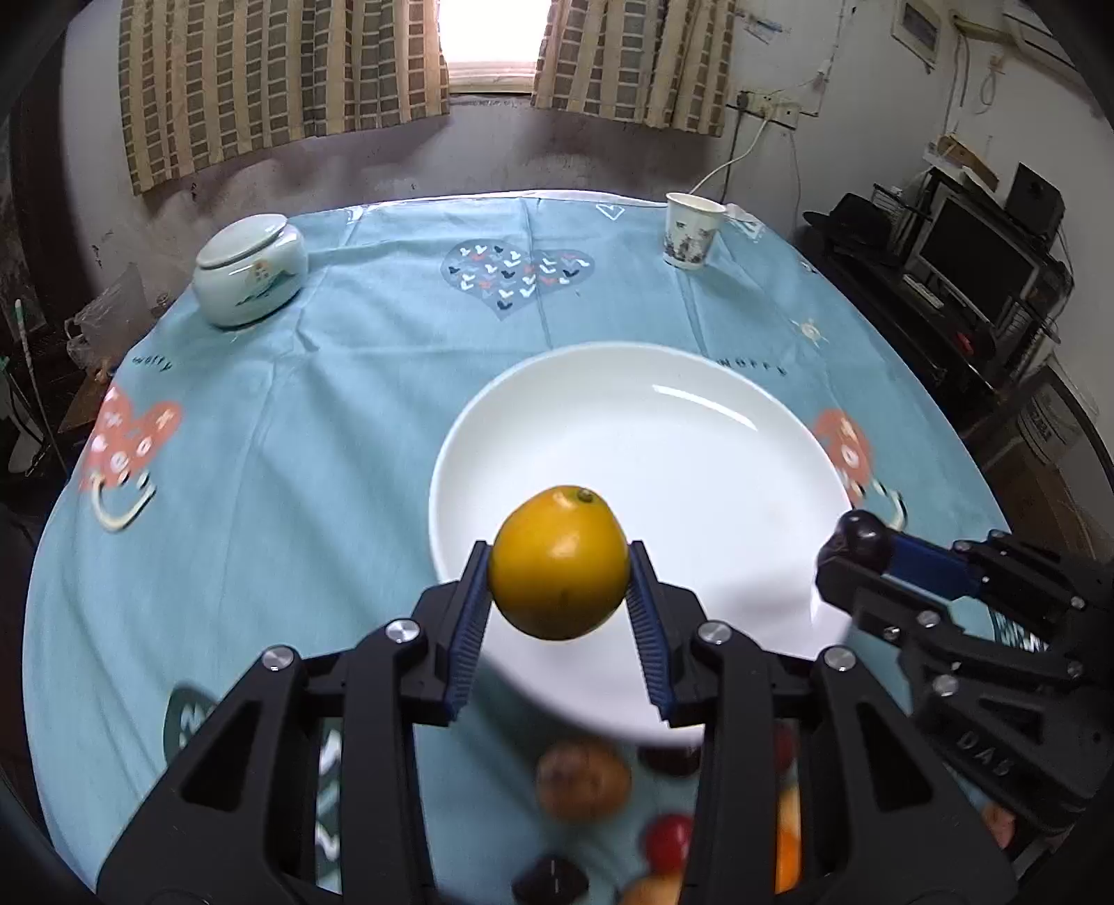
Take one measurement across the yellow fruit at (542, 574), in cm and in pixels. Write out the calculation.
True span ≈ 3.7 cm
Edge pixels: (495, 601), (622, 530)
Apparent span = √((622 − 495)² + (601 − 530)²) = 145 px
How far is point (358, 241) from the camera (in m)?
0.453
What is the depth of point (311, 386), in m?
0.296
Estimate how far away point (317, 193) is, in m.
0.835
